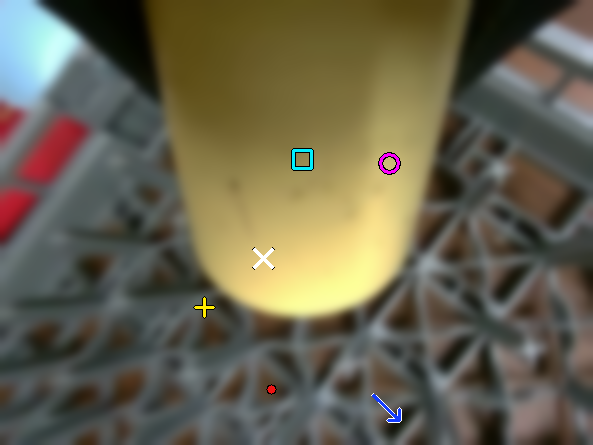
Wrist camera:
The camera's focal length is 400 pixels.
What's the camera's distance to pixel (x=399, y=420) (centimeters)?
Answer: approximately 23.4 cm
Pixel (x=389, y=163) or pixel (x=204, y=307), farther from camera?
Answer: pixel (x=204, y=307)
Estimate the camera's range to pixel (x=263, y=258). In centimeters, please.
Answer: approximately 9.4 cm
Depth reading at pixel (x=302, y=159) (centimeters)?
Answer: approximately 7.9 cm
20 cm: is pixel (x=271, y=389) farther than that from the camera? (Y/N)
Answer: Y
